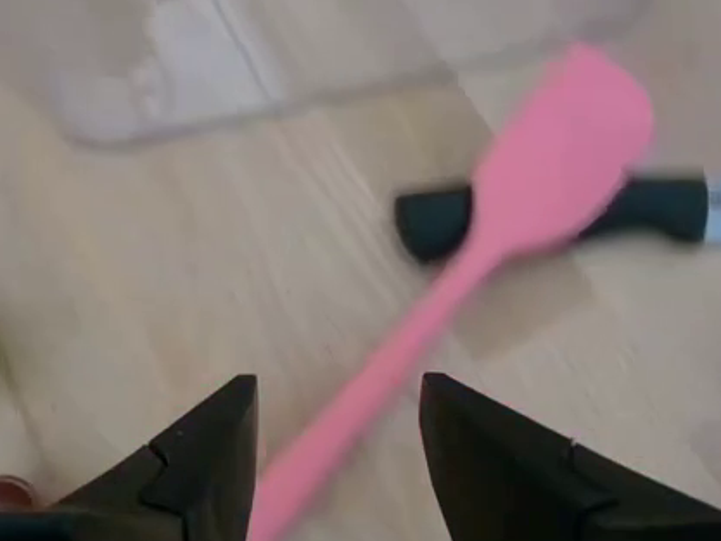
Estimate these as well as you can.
If the black-handled knife at (661,208) got shoved toward the pink spatula at (488,246), would it move to the right from the camera's view?
=> no
Seen from the camera, does reaching the black-handled knife at (661,208) from its right put the hand between the pink spatula at (488,246) and the black-handled knife at (661,208)?
=> no
